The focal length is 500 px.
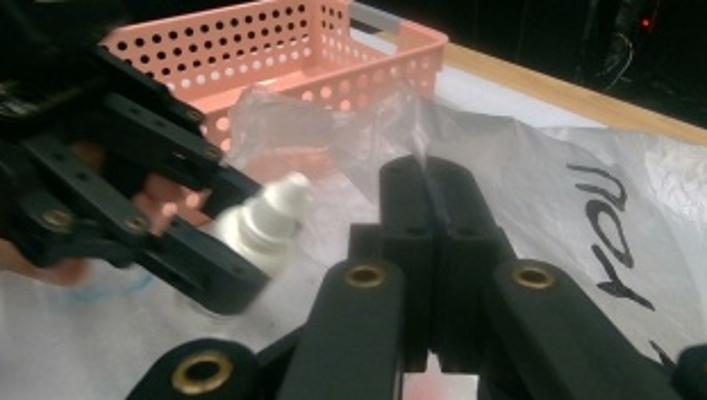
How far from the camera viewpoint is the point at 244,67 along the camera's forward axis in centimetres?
51.3

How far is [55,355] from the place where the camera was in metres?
0.261

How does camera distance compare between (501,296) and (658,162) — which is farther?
(658,162)

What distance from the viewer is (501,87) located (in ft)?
1.652

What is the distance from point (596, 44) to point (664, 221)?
5.753 feet

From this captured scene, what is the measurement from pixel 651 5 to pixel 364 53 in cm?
183.2

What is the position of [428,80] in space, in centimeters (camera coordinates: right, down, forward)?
(6.1, -9.7, 39.5)

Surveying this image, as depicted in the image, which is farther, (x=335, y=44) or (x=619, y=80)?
(x=619, y=80)

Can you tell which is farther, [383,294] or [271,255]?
[271,255]

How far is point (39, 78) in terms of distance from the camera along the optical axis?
0.172 m

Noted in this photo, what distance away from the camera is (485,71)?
22.20 inches

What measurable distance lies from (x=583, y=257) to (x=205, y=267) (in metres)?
0.217

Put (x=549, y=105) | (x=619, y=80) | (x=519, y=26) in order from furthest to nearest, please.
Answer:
(x=619, y=80) → (x=519, y=26) → (x=549, y=105)

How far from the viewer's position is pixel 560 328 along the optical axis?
6.1 centimetres

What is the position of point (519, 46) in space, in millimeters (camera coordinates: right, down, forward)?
(559, -517, 1617)

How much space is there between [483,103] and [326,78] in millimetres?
199

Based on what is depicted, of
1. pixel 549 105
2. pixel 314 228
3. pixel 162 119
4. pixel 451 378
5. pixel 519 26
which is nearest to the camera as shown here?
pixel 162 119

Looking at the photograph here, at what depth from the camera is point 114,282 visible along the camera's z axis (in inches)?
11.85

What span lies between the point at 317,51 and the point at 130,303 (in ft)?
1.151

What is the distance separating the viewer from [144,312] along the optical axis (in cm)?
28.1

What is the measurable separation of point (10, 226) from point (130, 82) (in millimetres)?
81

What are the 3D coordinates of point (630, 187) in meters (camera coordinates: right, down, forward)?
(0.187, -0.008, 0.322)

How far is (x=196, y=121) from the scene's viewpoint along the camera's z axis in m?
0.213
